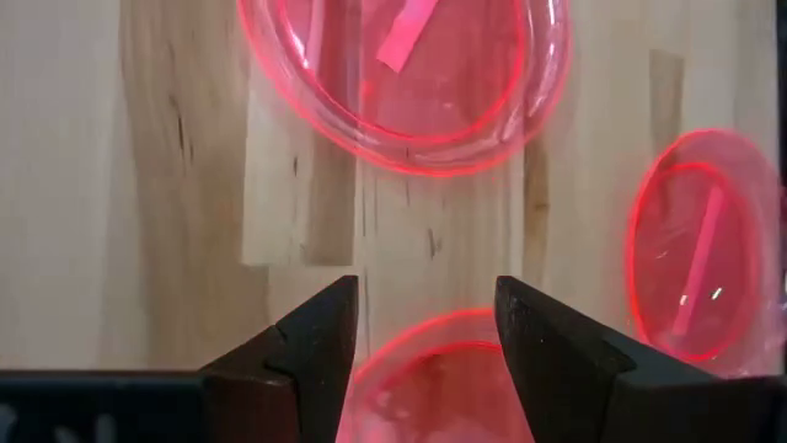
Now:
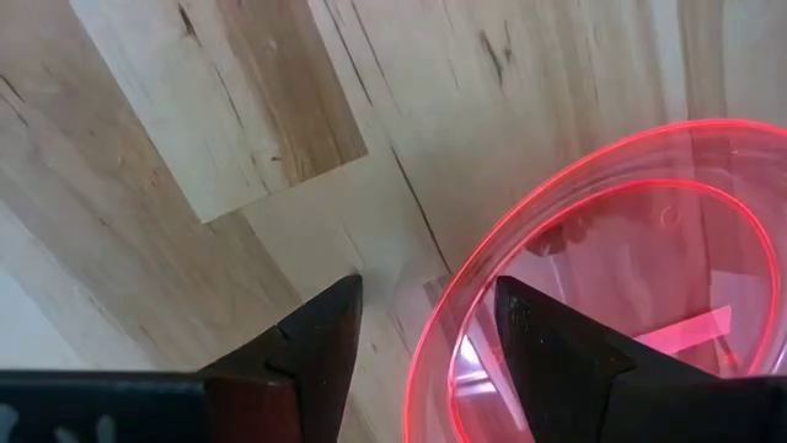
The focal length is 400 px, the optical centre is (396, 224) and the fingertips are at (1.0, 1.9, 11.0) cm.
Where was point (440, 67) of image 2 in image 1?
[405, 237]
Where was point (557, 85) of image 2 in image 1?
[459, 269]
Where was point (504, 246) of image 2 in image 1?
[407, 351]
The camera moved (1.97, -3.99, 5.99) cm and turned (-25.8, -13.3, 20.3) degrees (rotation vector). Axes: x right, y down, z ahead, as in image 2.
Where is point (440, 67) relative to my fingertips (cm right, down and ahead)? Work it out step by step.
In image 1: (405, 237)
Lens distortion: small
With the camera's turn undone = (405, 237) rotated by (25.8, 13.3, -20.3) degrees = (475, 24)
Parallax in y = 24 − 67 = -43 px
Pixels from centre = 24 − 224 = -200 px
Depth = (focal length × move down − pixels from centre × move ahead) ÷ parallax = (400 × (-3.99) − (-200) × 5.99) ÷ (-43) = (-1596 − (-1198)) ÷ (-43) = -398 ÷ (-43) = 9.3 cm
Right of the camera = (x − centre x) × depth ÷ focal length = (440 − 396) × 9.3 ÷ 400 = 1.0 cm
Down from the camera = (y − centre y) × depth ÷ focal length = (67 − 224) × 9.3 ÷ 400 = -3.7 cm
From the fingertips = (right, down, depth) − fingertips = (1.0, -3.7, 9.3) − (1.0, 1.9, 11.0) = (0.0, -5.6, -1.7) cm
If I closed now, would that point be between the fingertips? no
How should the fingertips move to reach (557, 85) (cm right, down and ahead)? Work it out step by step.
In image 1: (459, 269)
Lens distortion: small
With the camera's turn undone = (459, 269) rotated by (25.8, 13.3, -20.3) degrees = (546, 35)
Parallax in y = 35 − 85 = -50 px
Pixels from centre = 35 − 224 = -189 px
Depth = (focal length × move down − pixels from centre × move ahead) ÷ parallax = (400 × (-3.99) − (-189) × 5.99) ÷ (-50) = (-1596 − (-1132.11)) ÷ (-50) = -463.89 ÷ (-50) = 9.3 cm
Right of the camera = (x − centre x) × depth ÷ focal length = (557 − 396) × 9.3 ÷ 400 = 3.7 cm
Down from the camera = (y − centre y) × depth ÷ focal length = (85 − 224) × 9.3 ÷ 400 = -3.2 cm
From the fingertips = (right, down, depth) − fingertips = (3.7, -3.2, 9.3) − (1.0, 1.9, 11.0) = (2.7, -5.1, -1.7) cm
If I closed now, would that point be between the fingertips? no
